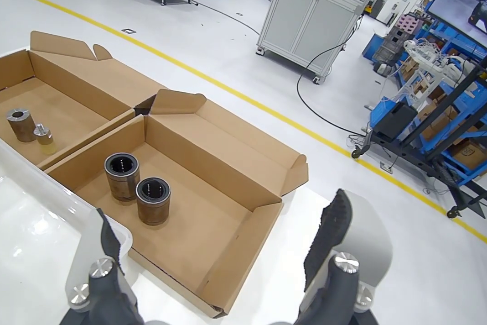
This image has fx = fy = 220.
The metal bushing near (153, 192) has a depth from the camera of 14.1 inches.
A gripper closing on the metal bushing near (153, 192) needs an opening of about 1.9 inches.
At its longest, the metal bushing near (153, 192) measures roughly 3.2 inches.
